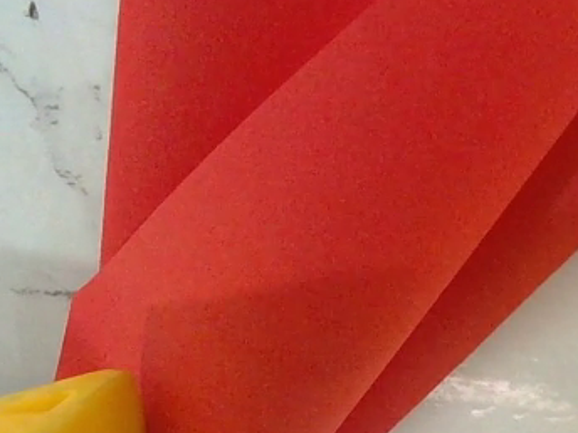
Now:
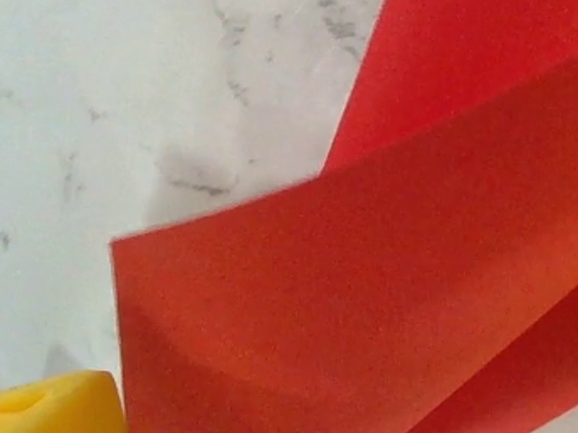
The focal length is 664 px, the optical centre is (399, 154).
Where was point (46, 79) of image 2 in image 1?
out of view
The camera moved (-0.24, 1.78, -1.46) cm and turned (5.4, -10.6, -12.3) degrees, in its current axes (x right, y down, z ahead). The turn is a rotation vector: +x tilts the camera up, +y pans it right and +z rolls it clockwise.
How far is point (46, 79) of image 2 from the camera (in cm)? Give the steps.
In image 1: out of view, so can't triangulate
Estimated depth ≈ 16.8 cm
